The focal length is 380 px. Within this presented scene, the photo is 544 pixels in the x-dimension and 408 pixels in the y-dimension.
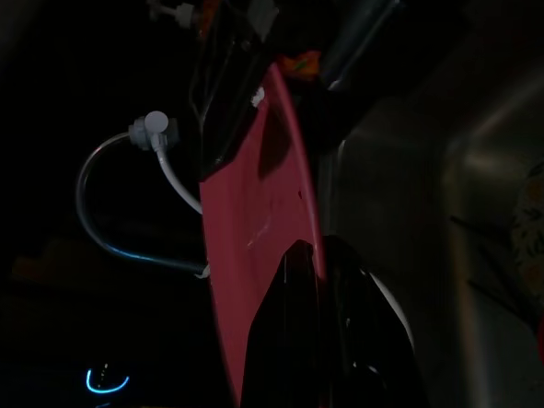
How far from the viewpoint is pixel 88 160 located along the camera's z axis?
0.48 meters

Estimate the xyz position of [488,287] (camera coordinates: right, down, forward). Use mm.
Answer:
(268, 104, 456)

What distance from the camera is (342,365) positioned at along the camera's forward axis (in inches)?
2.57

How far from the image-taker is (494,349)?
0.43 m

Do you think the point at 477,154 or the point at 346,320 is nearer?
the point at 346,320

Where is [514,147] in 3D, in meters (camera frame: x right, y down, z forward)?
(0.309, -0.072, 0.467)

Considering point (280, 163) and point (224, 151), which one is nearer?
point (280, 163)

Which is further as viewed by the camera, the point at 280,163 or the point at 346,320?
the point at 280,163

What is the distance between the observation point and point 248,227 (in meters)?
0.18

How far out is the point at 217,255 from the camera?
9.41 inches

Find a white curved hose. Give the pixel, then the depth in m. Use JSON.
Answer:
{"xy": [167, 170], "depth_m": 0.445}

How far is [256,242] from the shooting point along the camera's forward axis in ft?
0.58

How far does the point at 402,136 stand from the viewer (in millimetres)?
535

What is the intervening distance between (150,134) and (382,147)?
320 millimetres

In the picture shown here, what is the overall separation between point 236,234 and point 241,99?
0.284 feet

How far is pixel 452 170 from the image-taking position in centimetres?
54.0

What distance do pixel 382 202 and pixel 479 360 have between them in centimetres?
22.6

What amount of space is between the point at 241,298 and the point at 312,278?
0.431 feet
